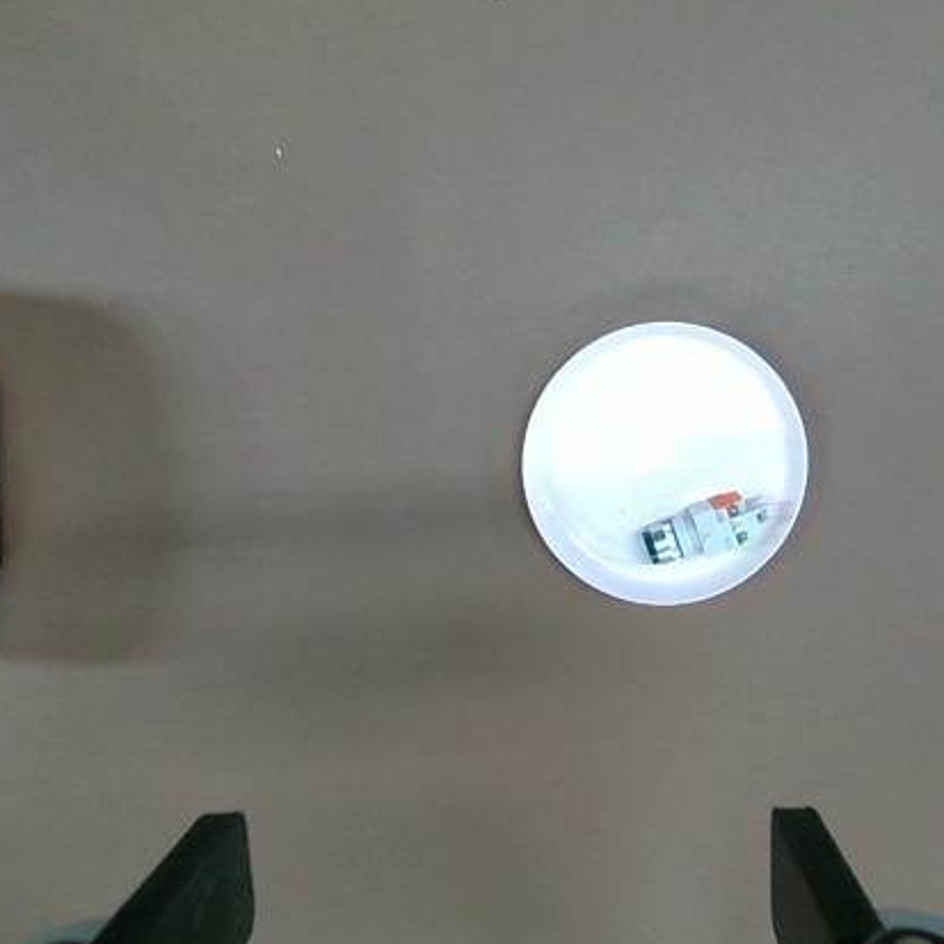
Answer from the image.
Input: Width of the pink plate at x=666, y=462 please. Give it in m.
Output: Close to 0.186 m.
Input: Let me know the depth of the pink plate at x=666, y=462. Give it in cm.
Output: The depth is 58.3 cm.
